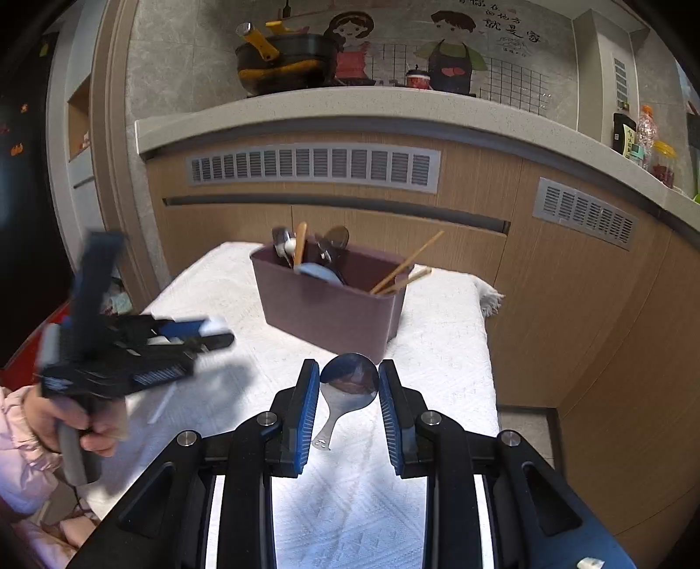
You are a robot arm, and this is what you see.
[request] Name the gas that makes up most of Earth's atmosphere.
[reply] Nitrogen
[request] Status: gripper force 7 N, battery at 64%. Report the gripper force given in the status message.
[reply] 7 N
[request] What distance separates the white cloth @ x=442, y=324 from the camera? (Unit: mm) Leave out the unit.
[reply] 378
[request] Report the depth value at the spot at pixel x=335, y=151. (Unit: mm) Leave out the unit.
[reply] 451
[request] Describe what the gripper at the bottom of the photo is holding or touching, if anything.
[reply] The gripper is holding a shiny metal spoon between its two jaws.
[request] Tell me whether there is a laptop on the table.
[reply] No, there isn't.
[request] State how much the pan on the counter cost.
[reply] The photo can't show its price.
